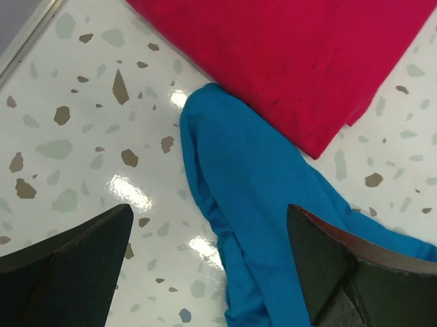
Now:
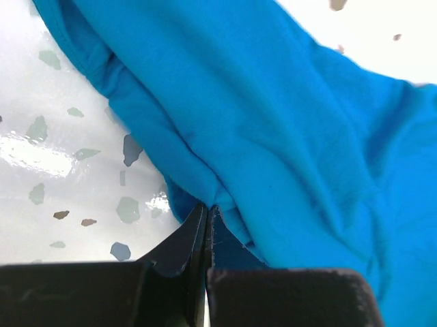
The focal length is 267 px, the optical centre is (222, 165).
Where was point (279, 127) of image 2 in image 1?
hidden
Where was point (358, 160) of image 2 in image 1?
hidden
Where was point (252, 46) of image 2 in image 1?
hidden
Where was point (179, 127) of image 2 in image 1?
[242, 248]
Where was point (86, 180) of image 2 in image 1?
[179, 263]
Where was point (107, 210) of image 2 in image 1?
[185, 285]
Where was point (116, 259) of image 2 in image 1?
[181, 319]
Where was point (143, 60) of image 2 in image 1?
[231, 208]
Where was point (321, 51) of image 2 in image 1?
[354, 214]
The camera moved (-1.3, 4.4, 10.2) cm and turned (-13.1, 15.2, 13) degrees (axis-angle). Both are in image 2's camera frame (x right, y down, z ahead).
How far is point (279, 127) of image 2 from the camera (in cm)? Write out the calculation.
In image 1: hidden, so can't triangulate
Estimated depth ≈ 16.9 cm
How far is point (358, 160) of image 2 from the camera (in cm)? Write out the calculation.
In image 1: hidden, so can't triangulate
Estimated depth ≈ 19.5 cm
